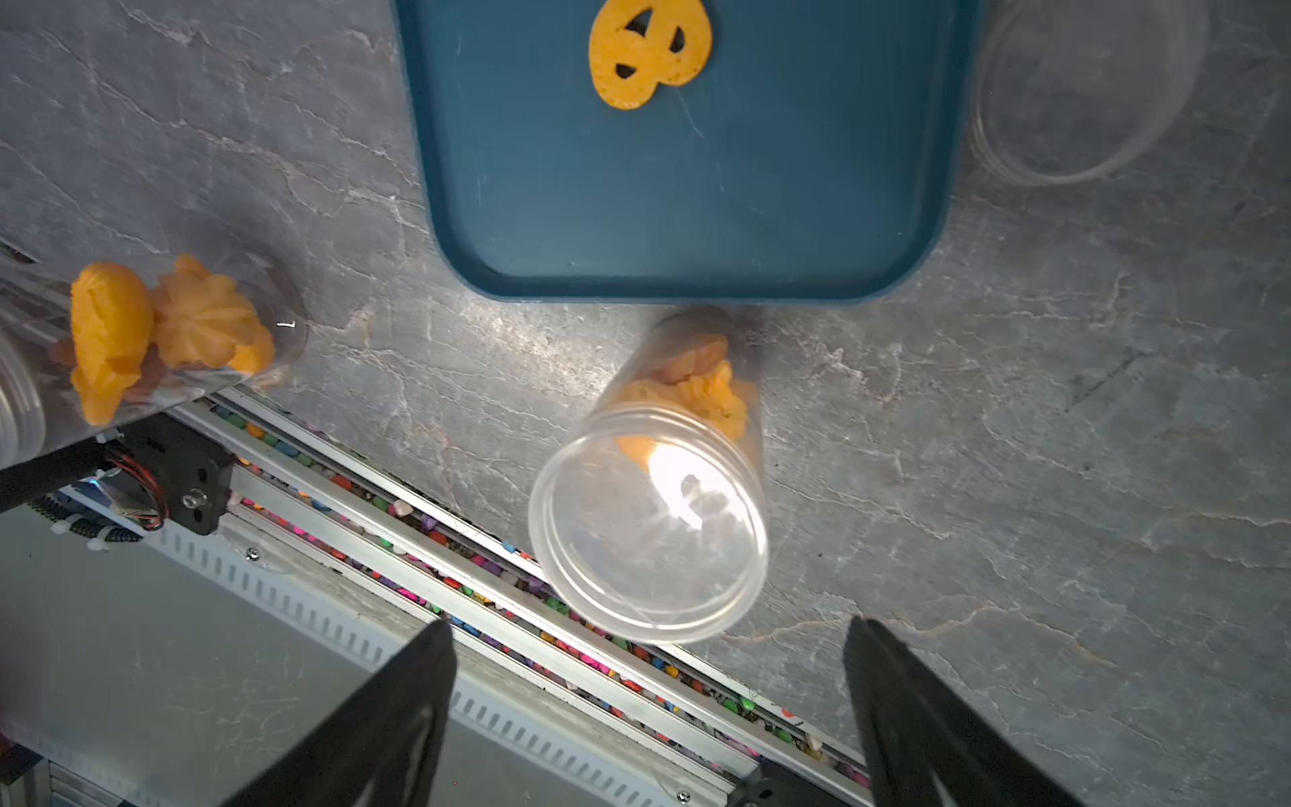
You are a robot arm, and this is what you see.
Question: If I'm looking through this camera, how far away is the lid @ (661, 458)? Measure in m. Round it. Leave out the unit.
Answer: 0.12

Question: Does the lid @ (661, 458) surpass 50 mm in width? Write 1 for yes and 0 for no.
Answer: 1

